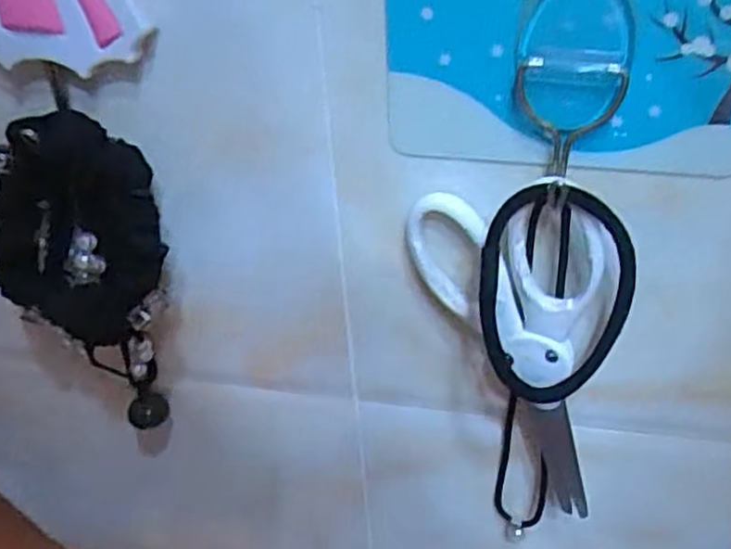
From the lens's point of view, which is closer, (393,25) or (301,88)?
(393,25)

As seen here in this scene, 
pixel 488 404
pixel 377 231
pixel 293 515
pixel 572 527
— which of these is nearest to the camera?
pixel 377 231

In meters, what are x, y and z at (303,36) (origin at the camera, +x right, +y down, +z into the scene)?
(-0.017, -0.064, 0.193)

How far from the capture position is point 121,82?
0.21 m

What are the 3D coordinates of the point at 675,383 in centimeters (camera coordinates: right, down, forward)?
(10.1, 3.6, 22.7)

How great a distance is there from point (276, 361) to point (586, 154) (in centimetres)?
13.5

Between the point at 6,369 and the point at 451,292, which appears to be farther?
the point at 6,369

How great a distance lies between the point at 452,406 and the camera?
258 mm

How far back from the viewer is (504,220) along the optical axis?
0.19m

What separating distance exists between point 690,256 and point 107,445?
0.25 meters

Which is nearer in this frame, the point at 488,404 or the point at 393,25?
the point at 393,25

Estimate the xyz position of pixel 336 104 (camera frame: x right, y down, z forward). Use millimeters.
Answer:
(-8, -47, 199)

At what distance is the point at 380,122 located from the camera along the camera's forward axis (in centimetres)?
19.6

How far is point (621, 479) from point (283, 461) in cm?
13.7

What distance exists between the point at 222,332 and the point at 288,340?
24mm

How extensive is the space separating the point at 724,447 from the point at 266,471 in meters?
0.18

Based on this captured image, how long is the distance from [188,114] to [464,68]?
0.280 feet

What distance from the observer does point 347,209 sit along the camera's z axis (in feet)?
0.71

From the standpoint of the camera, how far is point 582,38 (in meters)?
0.17

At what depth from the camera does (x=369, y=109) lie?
0.641ft

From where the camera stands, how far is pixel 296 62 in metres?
0.20

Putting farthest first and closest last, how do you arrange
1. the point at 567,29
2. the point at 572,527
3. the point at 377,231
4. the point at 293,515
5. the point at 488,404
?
the point at 293,515 → the point at 572,527 → the point at 488,404 → the point at 377,231 → the point at 567,29

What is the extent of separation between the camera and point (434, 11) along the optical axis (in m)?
0.17
